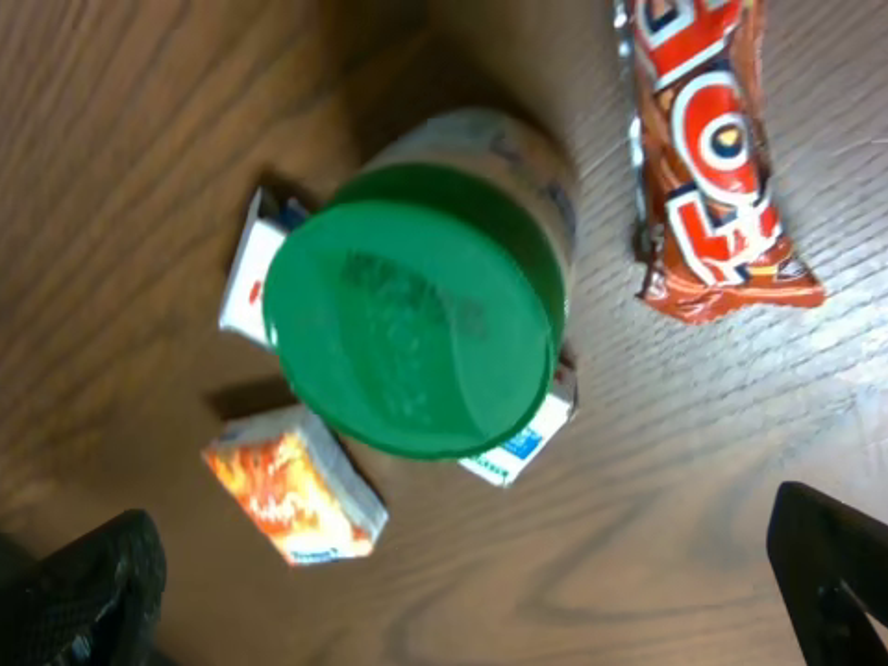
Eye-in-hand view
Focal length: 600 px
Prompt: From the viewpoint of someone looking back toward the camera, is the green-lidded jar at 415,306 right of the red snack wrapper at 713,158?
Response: Yes

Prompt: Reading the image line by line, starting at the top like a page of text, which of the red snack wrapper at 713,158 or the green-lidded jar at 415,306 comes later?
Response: The green-lidded jar

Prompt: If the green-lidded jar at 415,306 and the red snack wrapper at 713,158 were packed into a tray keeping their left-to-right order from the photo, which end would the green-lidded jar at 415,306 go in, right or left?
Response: Left

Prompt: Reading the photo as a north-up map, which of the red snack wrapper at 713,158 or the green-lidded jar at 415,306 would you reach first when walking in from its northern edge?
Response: The red snack wrapper

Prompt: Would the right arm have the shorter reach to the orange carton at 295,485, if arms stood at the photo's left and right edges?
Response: No

